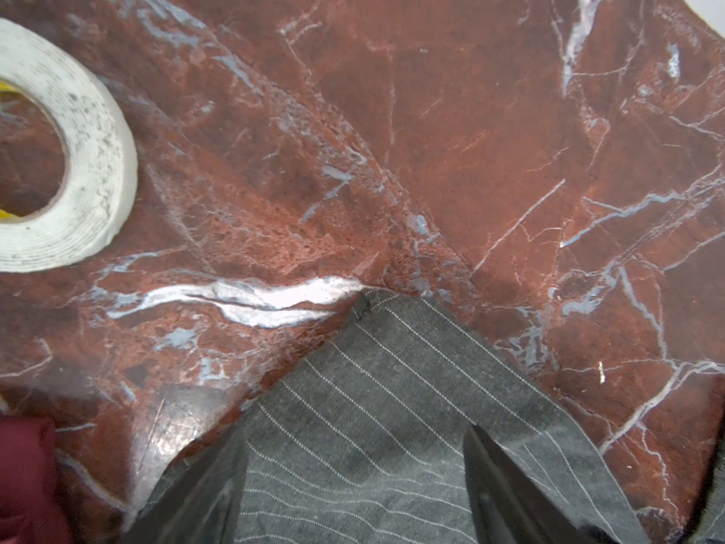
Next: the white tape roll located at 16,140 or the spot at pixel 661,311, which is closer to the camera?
Should be the white tape roll located at 16,140.
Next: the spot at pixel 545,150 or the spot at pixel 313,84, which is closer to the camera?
Should be the spot at pixel 313,84.
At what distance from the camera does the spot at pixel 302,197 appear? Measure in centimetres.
Around 12.3 centimeters.
